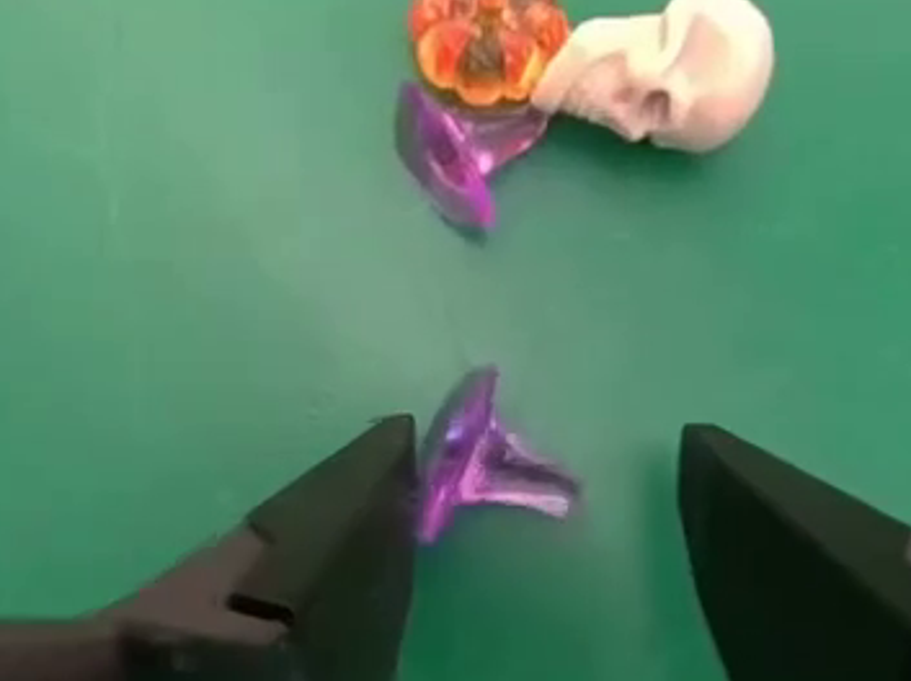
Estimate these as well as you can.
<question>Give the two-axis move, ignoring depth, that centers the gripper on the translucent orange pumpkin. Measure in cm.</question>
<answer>left 0.9, then up 5.3</answer>
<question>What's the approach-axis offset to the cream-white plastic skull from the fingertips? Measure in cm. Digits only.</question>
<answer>2.5</answer>
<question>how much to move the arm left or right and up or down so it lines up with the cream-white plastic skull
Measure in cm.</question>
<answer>right 1.7, then up 4.6</answer>
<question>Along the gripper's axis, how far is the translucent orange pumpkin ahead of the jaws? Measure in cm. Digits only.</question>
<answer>3.8</answer>
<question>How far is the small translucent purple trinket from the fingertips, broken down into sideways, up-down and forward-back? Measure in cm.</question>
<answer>left 0.9, then down 0.4, then forward 0.4</answer>
